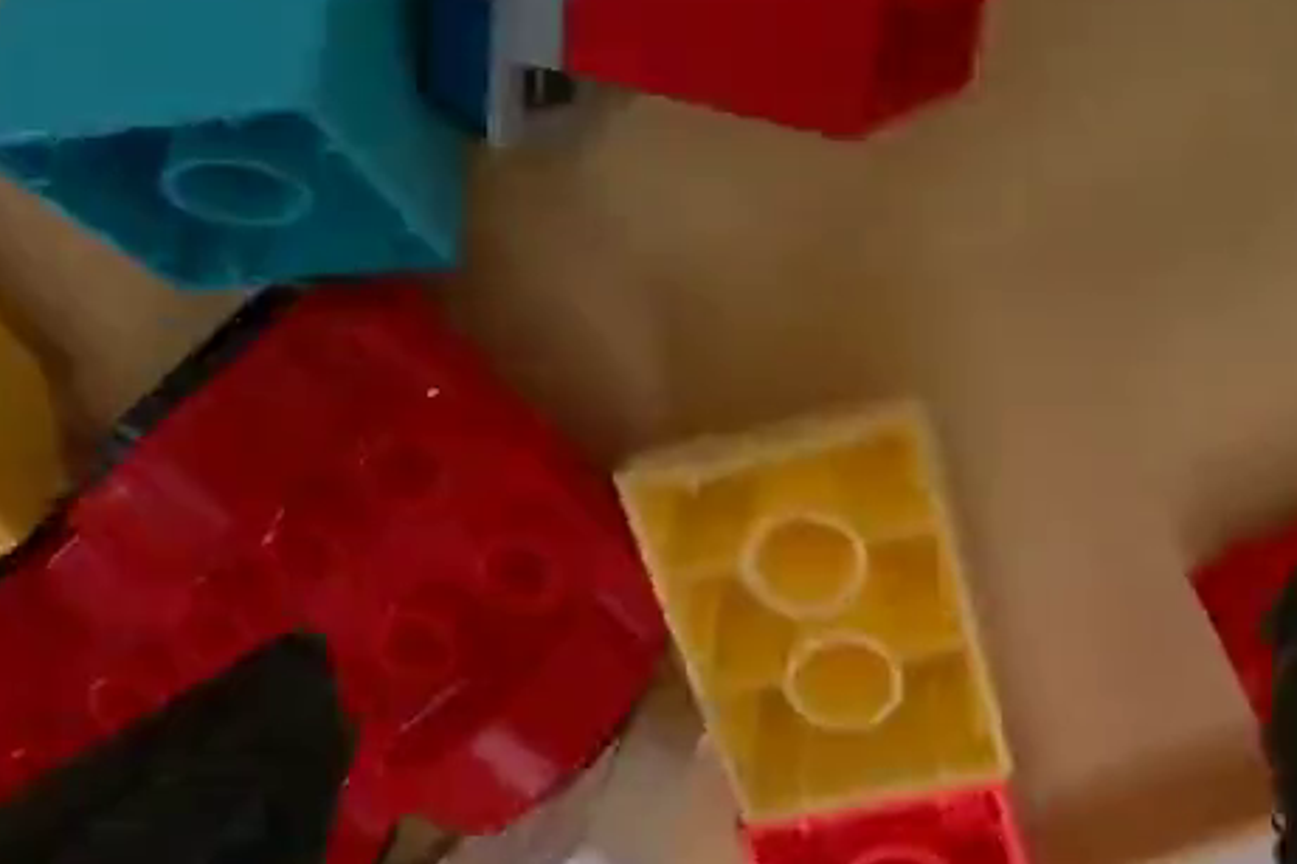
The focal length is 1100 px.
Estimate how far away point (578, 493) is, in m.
0.121
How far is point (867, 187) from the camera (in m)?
0.125
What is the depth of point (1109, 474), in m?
0.137
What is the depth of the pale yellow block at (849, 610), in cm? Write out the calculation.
Physical size: about 3.2 cm
Edge pixels: (680, 651), (965, 583)
Size in pixels = sqrt((965 - 680)^2 + (651 - 583)^2) = 293 px
Distance from the camera = focal length * physical size / size in pixels = 1100 * 3.2 / 293 = 12.0 cm
